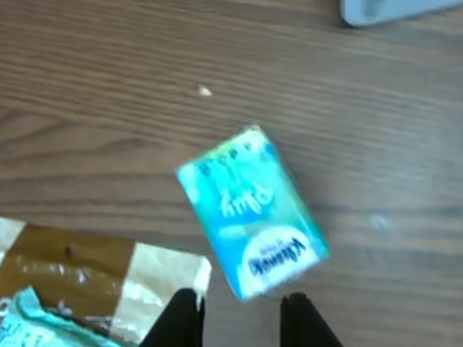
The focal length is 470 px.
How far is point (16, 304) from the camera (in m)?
0.237
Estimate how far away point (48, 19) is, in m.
0.294
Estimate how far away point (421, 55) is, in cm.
26.2
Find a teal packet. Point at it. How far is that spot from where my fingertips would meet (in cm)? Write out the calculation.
Where the fingertips would meet: pixel (254, 316), depth ~ 9.5 cm
Teal packet: pixel (251, 211), depth ~ 23.3 cm
Forward = object depth - fingertip depth = 23.3 - 9.5 = 13.8 cm
Right of the fingertips ~ -0.2 cm
Down from the fingertips ~ -0.1 cm
Straight-line distance = sqrt(forward**2 + right**2 + down**2) = sqrt(13.8**2 + (-0.2)**2 + (-0.1)**2) = 13.8 cm
